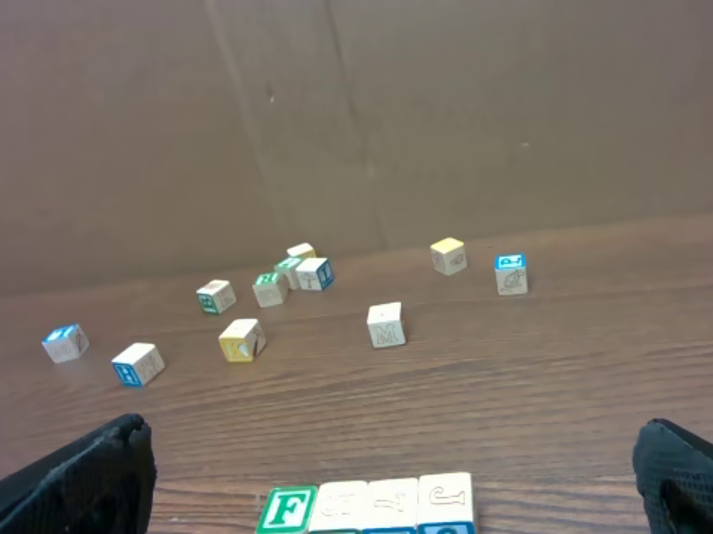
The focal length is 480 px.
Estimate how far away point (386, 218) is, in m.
0.65
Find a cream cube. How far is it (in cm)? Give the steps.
Location: (137, 364)
Edge pixels: (119, 377), (157, 352)
Size in the image = √((157 − 119)² + (377 − 352)²) = 45 px
True size ≈ 4.3 cm
Depth = focal length × true size / size in the image = 480 × 4.3 / 45 = 45.9 cm
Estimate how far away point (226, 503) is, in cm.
32.4
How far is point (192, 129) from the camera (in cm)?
63.7
